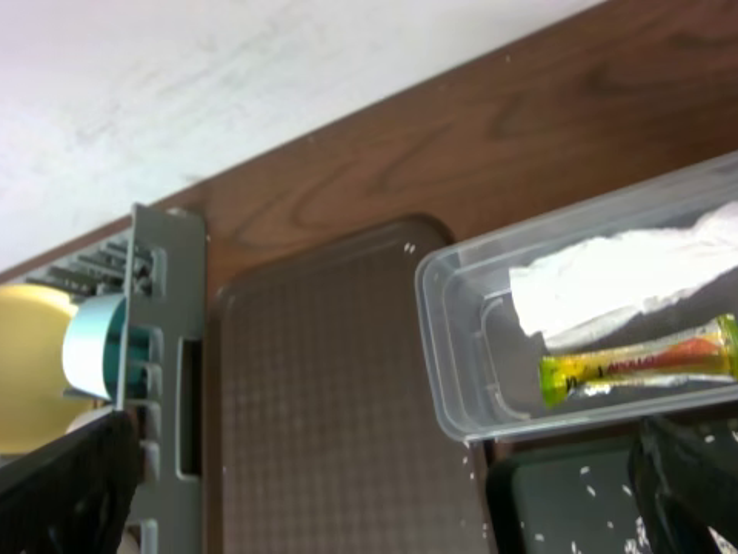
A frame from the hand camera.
The white napkin at (626, 274) sits 32 centimeters from the gripper's fingertips.
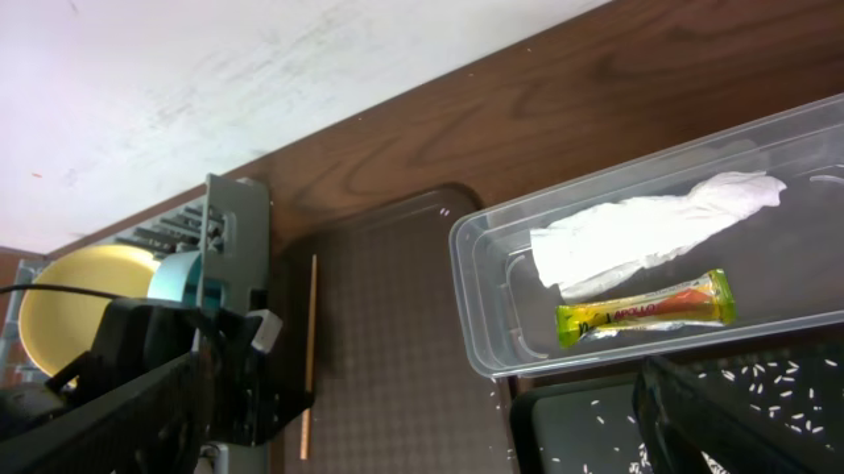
The snack wrapper at (695, 303) sits 32 centimeters from the gripper's fingertips.
